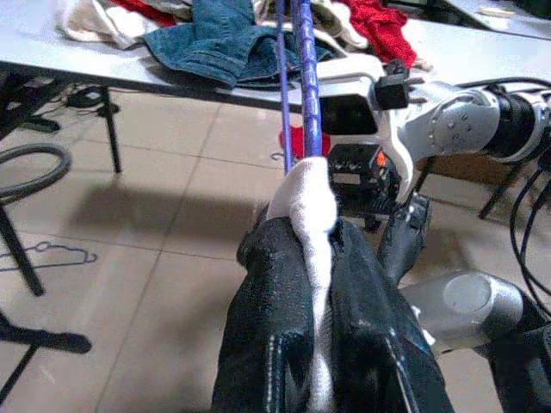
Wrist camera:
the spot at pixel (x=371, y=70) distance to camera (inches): 8.2
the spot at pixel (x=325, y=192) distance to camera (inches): 3.1
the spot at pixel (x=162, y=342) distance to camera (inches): 36.7
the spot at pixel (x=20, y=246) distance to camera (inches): 33.6
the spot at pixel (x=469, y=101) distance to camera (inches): 11.0
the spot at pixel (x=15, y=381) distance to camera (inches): 32.6
